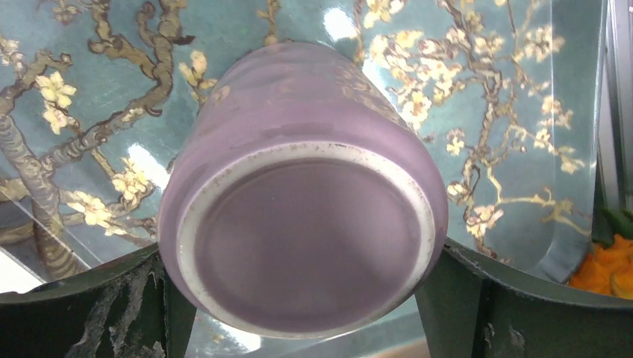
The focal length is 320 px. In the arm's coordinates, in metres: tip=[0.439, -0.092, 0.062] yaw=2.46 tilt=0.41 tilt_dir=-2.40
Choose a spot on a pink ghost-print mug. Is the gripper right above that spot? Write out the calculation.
Pink ghost-print mug: pixel (304, 212)
Going straight down, the gripper lands at: (308, 225)
Offset right in the picture ≈ -0.003 m
Offset up in the picture ≈ 0.042 m
Picture right, in the arm's axes = (cos(yaw), sin(yaw)) = (cos(2.46), sin(2.46)) = (-0.777, 0.630)
Picture up, in the arm's axes = (-sin(yaw), cos(yaw)) = (-0.630, -0.777)
Move = offset right * picture right + offset up * picture up = -0.003 * (-0.777, 0.630) + 0.042 * (-0.630, -0.777) = (-0.024, -0.035) m
Goal = tip + move = (0.439, -0.092) + (-0.024, -0.035) = (0.415, -0.127) m
Length of the move = sqrt((-0.024)^2 + (-0.035)^2) = 0.042 m
Lined up (within 0.02 m)? 0.042 >= 0.02, so no
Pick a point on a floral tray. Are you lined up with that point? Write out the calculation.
Floral tray: pixel (482, 66)
Going straight down, the gripper lands at: (308, 225)
Offset right in the picture ≈ 0.087 m
Offset up in the picture ≈ 0.066 m
Picture right, in the arm's axes = (cos(yaw), sin(yaw)) = (cos(2.46), sin(2.46)) = (-0.777, 0.630)
Picture up, in the arm's axes = (-sin(yaw), cos(yaw)) = (-0.630, -0.777)
Move = offset right * picture right + offset up * picture up = 0.087 * (-0.777, 0.630) + 0.066 * (-0.630, -0.777) = (-0.109, 0.004) m
Goal = tip + move = (0.439, -0.092) + (-0.109, 0.004) = (0.330, -0.088) m
Length of the move = sqrt((-0.109)^2 + 0.004^2) = 0.109 m
Lined up (within 0.02 m)? 0.109 >= 0.02, so no
